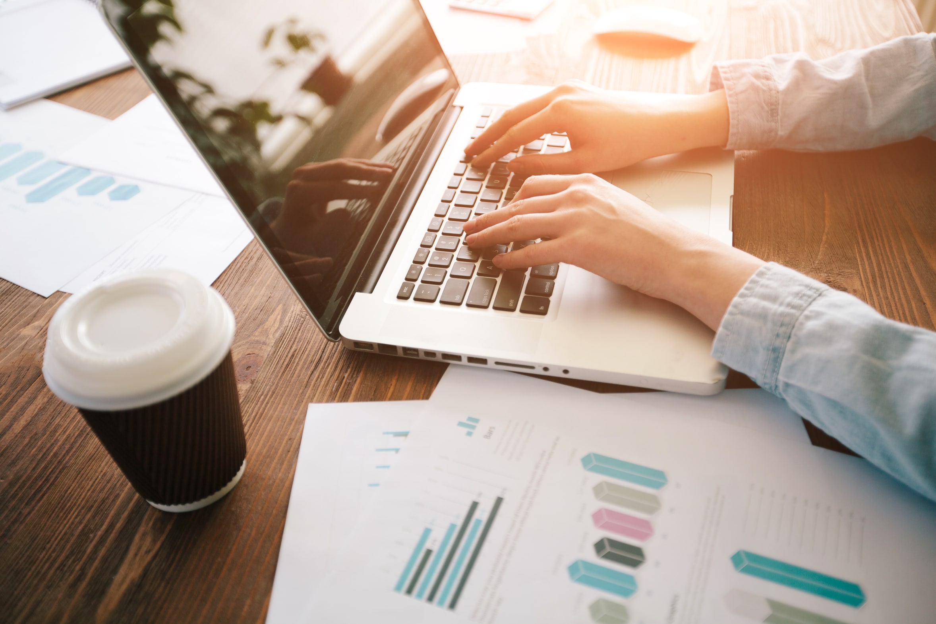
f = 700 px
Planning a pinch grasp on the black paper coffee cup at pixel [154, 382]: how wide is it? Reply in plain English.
8.0 centimeters, roughly.
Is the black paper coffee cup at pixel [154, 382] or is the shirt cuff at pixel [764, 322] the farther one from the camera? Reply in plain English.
It's the shirt cuff.
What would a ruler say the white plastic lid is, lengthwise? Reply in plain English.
around 9.1 centimeters
